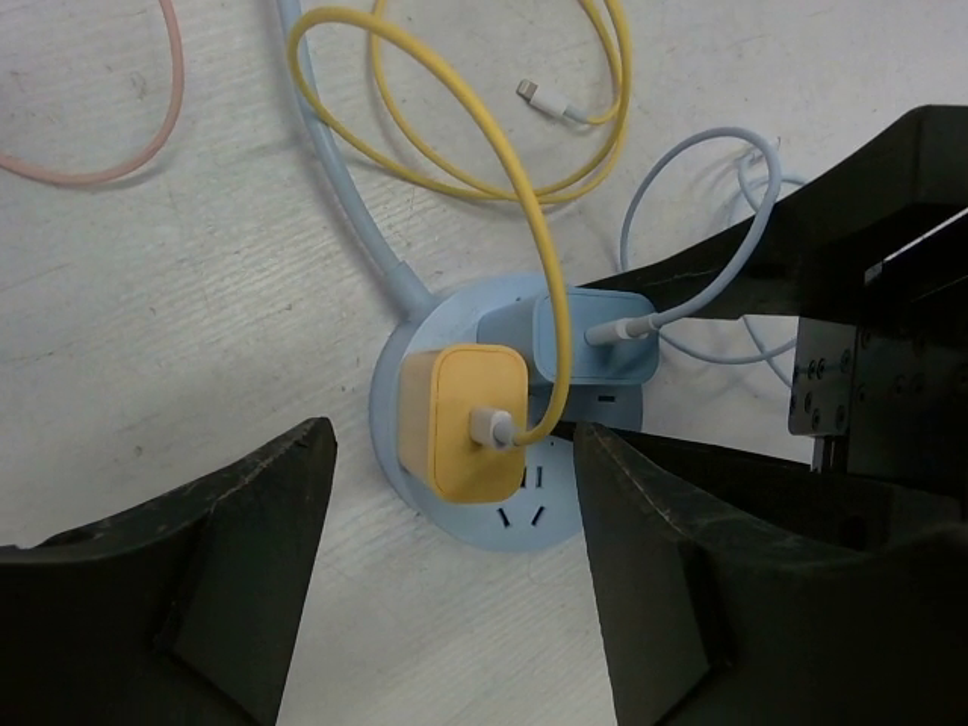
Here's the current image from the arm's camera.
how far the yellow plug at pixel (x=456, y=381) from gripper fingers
About 15 mm.
